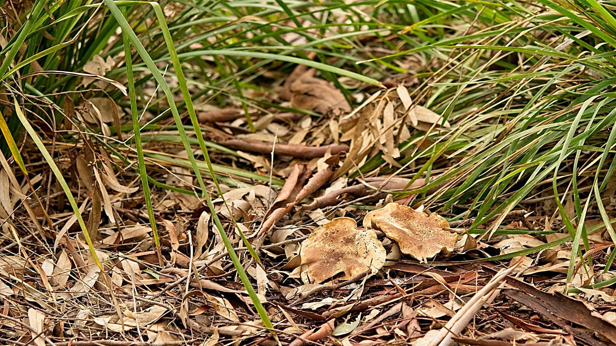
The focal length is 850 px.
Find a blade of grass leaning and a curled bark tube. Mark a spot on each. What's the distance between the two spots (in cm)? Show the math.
Blade of grass leaning: at (140, 144), depth: about 101.0 cm
Curled bark tube: at (283, 147), depth: about 145.4 cm
Gap in the image plane: about 15.8 cm
Depth gap = 145.4 - 101.0 = 44.4 cm
Distance = sqrt(gap in the image plane^2 + depth gap^2) = sqrt(15.8^2 + 44.4^2) = 47.1 cm
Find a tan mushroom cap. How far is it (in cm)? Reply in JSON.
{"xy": [413, 230], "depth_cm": 114.4}
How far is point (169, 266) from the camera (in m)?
1.163
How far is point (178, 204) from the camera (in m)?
1.333
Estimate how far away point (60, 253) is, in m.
1.182
